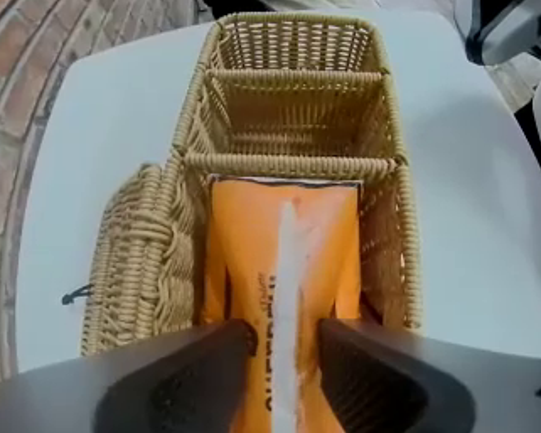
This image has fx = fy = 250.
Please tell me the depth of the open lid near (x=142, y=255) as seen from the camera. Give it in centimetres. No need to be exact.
11 centimetres
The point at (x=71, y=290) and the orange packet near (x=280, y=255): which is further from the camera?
The point at (x=71, y=290)
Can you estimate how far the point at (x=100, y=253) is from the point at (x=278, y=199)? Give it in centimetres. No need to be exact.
15 centimetres
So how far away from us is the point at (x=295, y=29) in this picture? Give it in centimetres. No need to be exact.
17 centimetres
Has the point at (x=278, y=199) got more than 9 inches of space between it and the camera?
Nope
